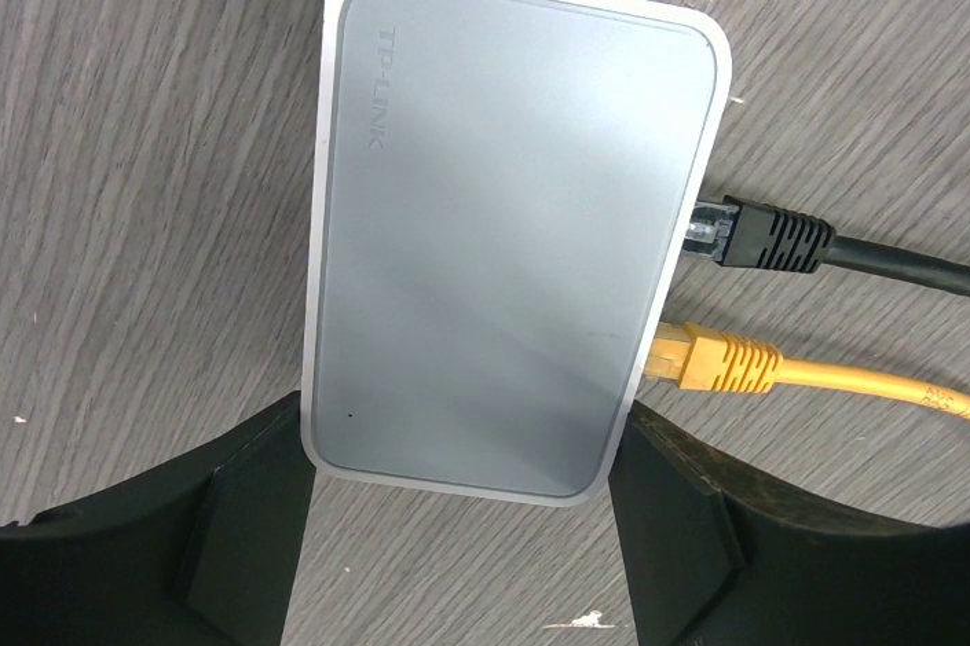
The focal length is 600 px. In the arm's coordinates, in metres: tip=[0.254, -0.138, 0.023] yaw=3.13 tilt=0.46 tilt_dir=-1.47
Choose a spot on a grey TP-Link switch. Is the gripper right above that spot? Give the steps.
Grey TP-Link switch: pixel (505, 248)
Where the gripper would land: (456, 403)
Offset right in the picture ≈ 0.011 m
Offset up in the picture ≈ 0.045 m
Picture right, in the arm's axes = (cos(yaw), sin(yaw)) = (cos(3.13), sin(3.13)) = (-1.000, 0.012)
Picture up, in the arm's axes = (-sin(yaw), cos(yaw)) = (-0.012, -1.000)
Move = offset right × picture right + offset up × picture up = 0.011 × (-1.000, 0.012) + 0.045 × (-0.012, -1.000) = (-0.012, -0.045) m
Target = tip + move = (0.254, -0.138) + (-0.012, -0.045) = (0.242, -0.183) m
Length of the move = √((-0.012)² + (-0.045)²) = 0.047 m
Lined up (within 0.02 m)? 0.047 ≥ 0.02, so no
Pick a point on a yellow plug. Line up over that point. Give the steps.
Yellow plug: pixel (712, 360)
Where the gripper would land: (456, 403)
Offset right in the picture ≈ 0.058 m
Offset up in the picture ≈ 0.018 m
Picture right, in the arm's axes = (cos(yaw), sin(yaw)) = (cos(3.13), sin(3.13)) = (-1.000, 0.012)
Picture up, in the arm's axes = (-sin(yaw), cos(yaw)) = (-0.012, -1.000)
Move = offset right × picture right + offset up × picture up = 0.058 × (-1.000, 0.012) + 0.018 × (-0.012, -1.000) = (-0.058, -0.017) m
Target = tip + move = (0.254, -0.138) + (-0.058, -0.017) = (0.196, -0.155) m
Length of the move = √((-0.058)² + (-0.017)²) = 0.060 m
Lined up to begin with (within 0.02 m)? 0.060 ≥ 0.02, so no
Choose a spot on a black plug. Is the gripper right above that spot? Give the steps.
Black plug: pixel (767, 237)
Where the gripper would land: (456, 403)
Offset right in the picture ≈ 0.066 m
Offset up in the picture ≈ 0.045 m
Picture right, in the arm's axes = (cos(yaw), sin(yaw)) = (cos(3.13), sin(3.13)) = (-1.000, 0.012)
Picture up, in the arm's axes = (-sin(yaw), cos(yaw)) = (-0.012, -1.000)
Move = offset right × picture right + offset up × picture up = 0.066 × (-1.000, 0.012) + 0.045 × (-0.012, -1.000) = (-0.067, -0.044) m
Target = tip + move = (0.254, -0.138) + (-0.067, -0.044) = (0.187, -0.182) m
Length of the move = √((-0.067)² + (-0.044)²) = 0.080 m
Lined up (within 0.02 m)? 0.080 ≥ 0.02, so no
